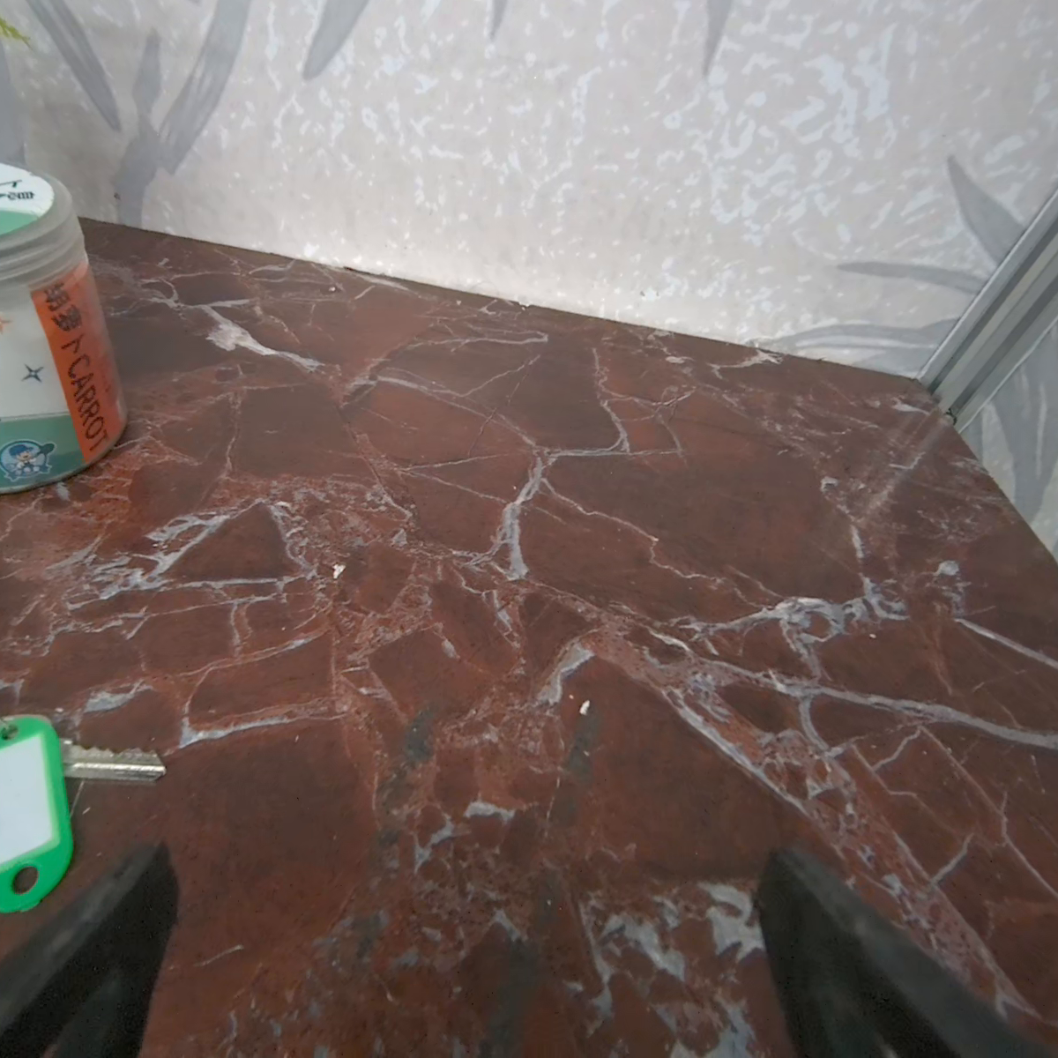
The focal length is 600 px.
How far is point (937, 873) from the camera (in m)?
0.184
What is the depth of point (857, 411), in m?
0.366
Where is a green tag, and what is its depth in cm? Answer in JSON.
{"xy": [13, 769], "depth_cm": 16.5}
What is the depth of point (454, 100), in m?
0.368
